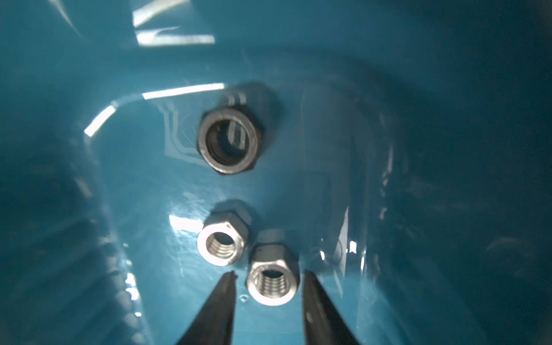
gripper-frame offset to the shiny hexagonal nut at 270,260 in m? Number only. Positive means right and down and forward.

[-0.001, -0.014, 0.001]

